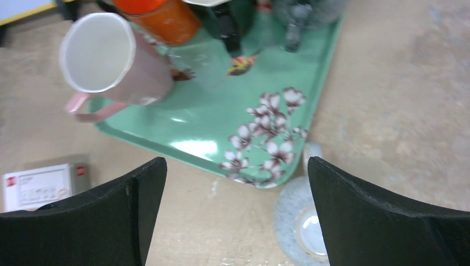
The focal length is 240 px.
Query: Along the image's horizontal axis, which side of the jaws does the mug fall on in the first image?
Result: Left
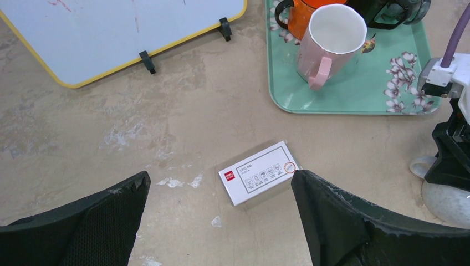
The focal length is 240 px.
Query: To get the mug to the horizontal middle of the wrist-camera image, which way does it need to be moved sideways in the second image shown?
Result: Left
